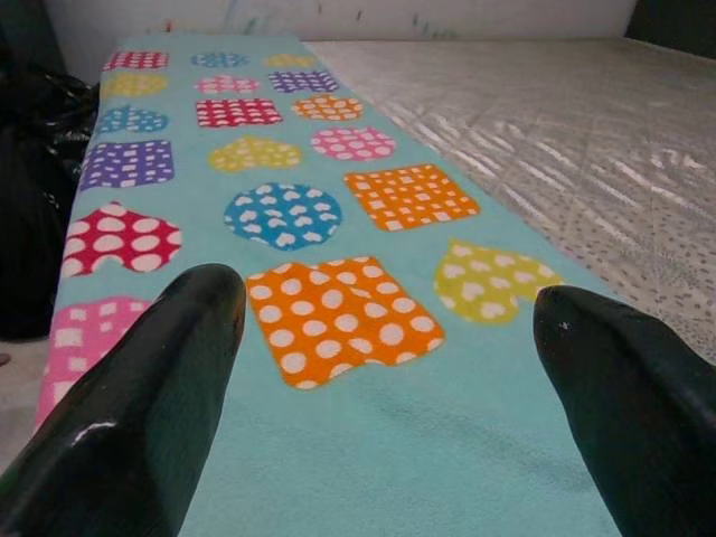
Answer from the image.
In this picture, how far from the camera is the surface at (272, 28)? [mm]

It's 1274 millimetres away.

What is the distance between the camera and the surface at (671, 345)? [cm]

I'd say 7.0 centimetres.

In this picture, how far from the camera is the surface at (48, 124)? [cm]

Around 78.6 centimetres.

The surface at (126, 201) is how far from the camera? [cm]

I'd estimate 51.0 centimetres.

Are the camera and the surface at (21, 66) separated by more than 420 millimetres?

Yes

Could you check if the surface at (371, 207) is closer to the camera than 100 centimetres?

Yes

